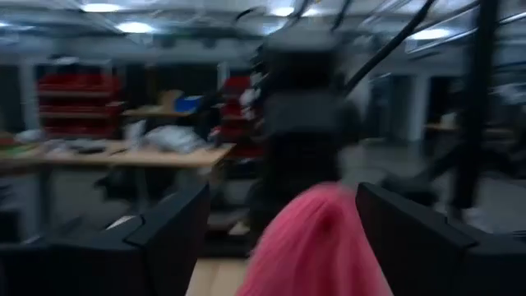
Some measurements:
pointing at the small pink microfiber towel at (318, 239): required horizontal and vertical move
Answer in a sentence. Shift 1.4 cm right and 2.4 cm down.
